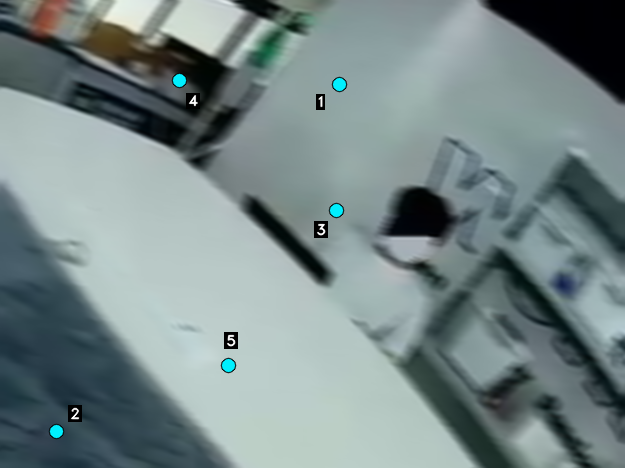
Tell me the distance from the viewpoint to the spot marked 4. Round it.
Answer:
2.7 m.
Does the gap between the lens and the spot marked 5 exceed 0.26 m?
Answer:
Yes.
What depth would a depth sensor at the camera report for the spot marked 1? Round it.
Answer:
2.7 m.
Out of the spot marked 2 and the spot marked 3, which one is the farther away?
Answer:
The spot marked 3.
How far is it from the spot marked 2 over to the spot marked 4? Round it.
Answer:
2.7 m.
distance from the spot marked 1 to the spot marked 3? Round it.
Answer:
0.8 m.
